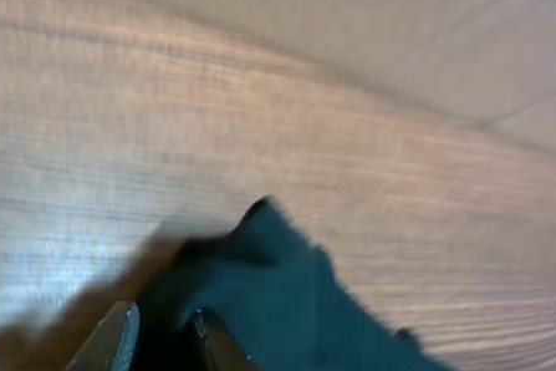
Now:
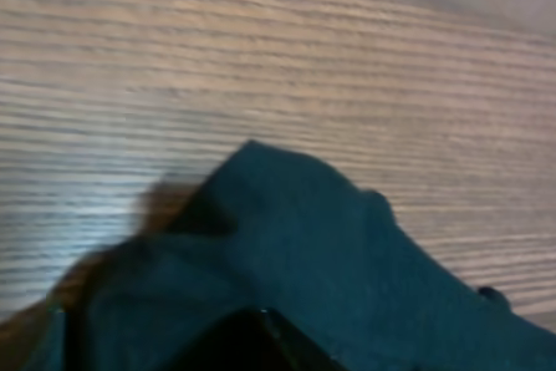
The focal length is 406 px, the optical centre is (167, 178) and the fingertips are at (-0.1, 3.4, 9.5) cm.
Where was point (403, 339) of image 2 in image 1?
[342, 368]
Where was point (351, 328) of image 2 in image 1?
[295, 353]
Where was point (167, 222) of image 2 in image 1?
[165, 264]
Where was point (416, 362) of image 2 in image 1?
out of view
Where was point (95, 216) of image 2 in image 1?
[101, 252]
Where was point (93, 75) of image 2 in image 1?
[106, 138]
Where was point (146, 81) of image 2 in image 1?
[146, 145]
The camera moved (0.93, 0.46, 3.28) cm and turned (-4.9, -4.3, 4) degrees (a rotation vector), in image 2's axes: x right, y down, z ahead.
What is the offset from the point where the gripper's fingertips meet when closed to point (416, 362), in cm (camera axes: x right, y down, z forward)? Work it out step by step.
In image 1: out of view, so can't triangulate
Estimated depth: about 13.1 cm
Right of the camera = (x - centre x) * depth / focal length = (416 - 167) * 13.1 / 406 = 8.0 cm
Down from the camera = (y - centre y) * depth / focal length = (362 - 178) * 13.1 / 406 = 5.9 cm
Offset = (right, down, depth) - fingertips = (8.0, 5.9, 13.1) - (-0.1, 3.4, 9.5) = (8.1, 2.5, 3.6) cm
If I closed now, would that point be between the fingertips? no
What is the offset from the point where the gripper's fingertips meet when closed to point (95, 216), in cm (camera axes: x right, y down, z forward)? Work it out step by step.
In image 1: (101, 252)
Lens distortion: small
Without the rotation = (101, 252) rotated by (4.9, 4.3, -4) degrees = (137, 219)
Shift in x = 137 - 95 = 42 px
Pixels from centre = 137 - 167 = -30 px
Depth = (focal length * move right - pixels from centre * move ahead) / shift = (406 * 0.93 - (-30) * 3.28) / 42 = (377.58 - (-98.4)) / 42 = 475.98 / 42 = 11.3 cm
Right of the camera = (x - centre x) * depth / focal length = (95 - 167) * 11.3 / 406 = -2.0 cm
Down from the camera = (y - centre y) * depth / focal length = (216 - 178) * 11.3 / 406 = 1.1 cm
Offset = (right, down, depth) - fingertips = (-2.0, 1.1, 11.3) - (-0.1, 3.4, 9.5) = (-1.9, -2.3, 1.8) cm
If I closed now, would that point be between the fingertips? no
